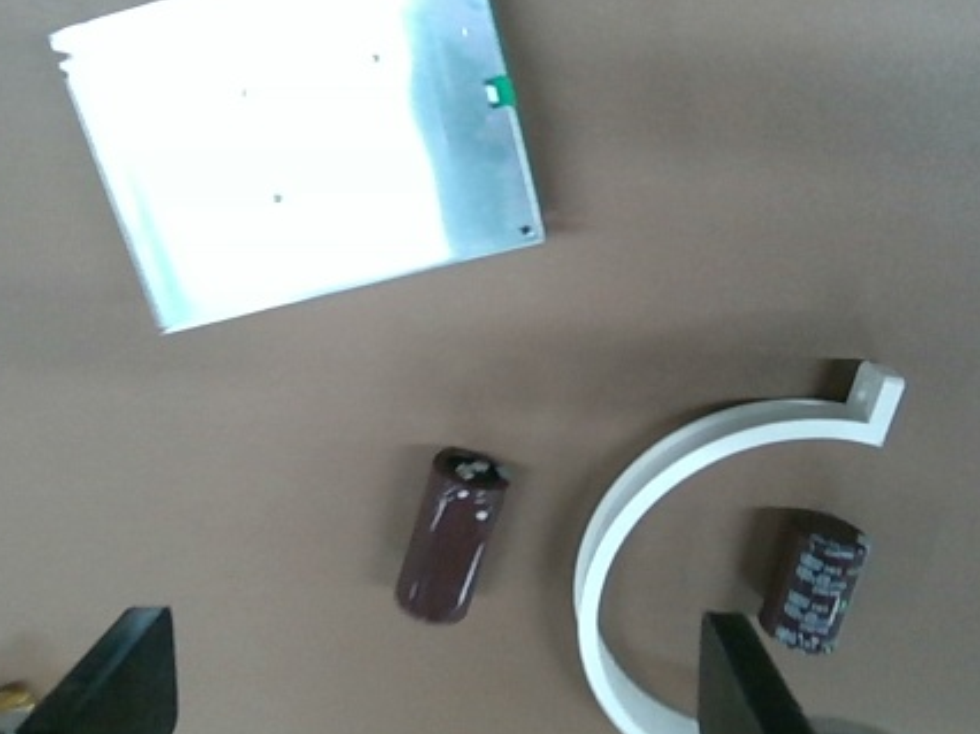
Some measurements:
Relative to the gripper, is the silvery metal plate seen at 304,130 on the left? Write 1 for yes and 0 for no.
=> 1
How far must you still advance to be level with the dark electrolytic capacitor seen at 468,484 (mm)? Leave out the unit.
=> 158
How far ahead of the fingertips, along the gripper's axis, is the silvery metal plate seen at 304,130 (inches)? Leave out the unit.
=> 4.7
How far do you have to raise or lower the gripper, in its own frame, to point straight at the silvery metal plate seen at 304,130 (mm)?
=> up 111
